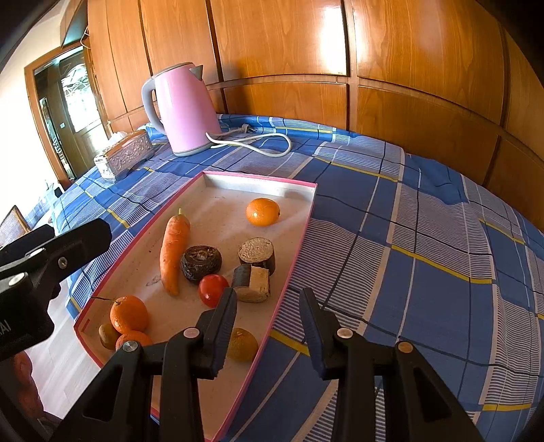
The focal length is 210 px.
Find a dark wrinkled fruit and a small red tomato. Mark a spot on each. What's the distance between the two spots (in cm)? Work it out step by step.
Dark wrinkled fruit: pixel (201, 259), depth ≈ 19.7 cm
Small red tomato: pixel (213, 290), depth ≈ 17.4 cm
Offset in the image plane ≈ 3.0 cm
Depth offset = 19.7 - 17.4 = 2.3 cm
Distance = √(offset in the image plane² + depth offset²) = √(3.0² + 2.3²) = 3.8 cm
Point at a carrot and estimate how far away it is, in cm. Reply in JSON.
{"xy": [174, 250], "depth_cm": 21.0}
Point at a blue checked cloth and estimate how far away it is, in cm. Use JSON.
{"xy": [391, 272], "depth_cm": 19.4}
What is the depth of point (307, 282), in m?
0.197
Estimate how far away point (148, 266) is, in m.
0.223
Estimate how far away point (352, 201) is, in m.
0.280
